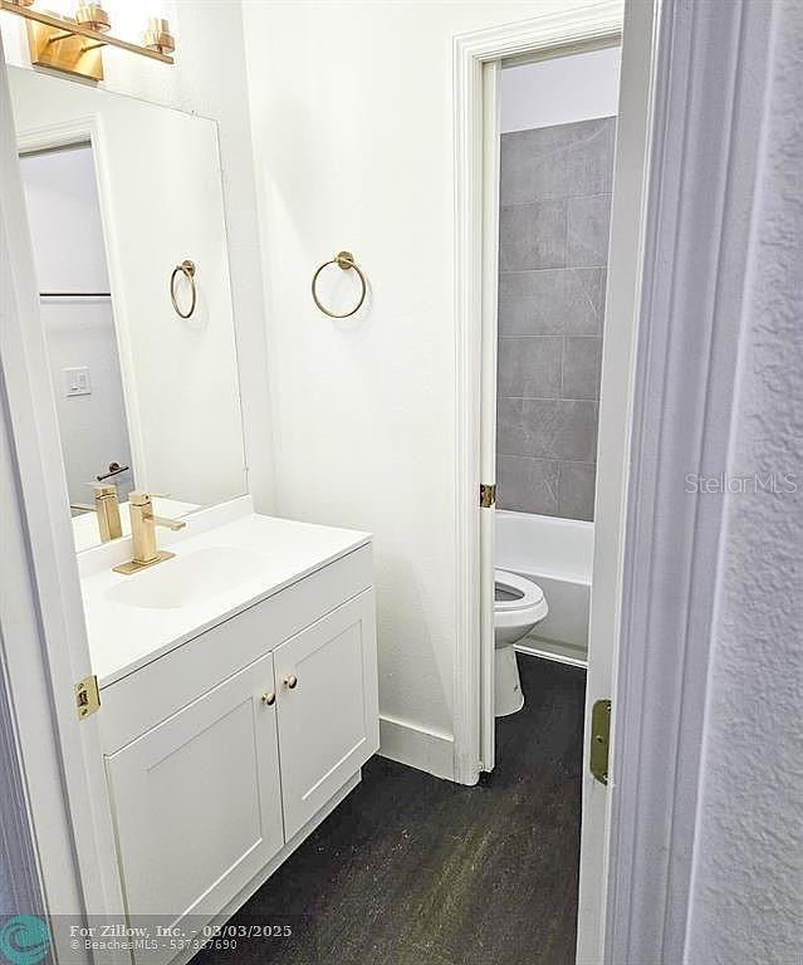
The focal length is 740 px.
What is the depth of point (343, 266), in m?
2.049
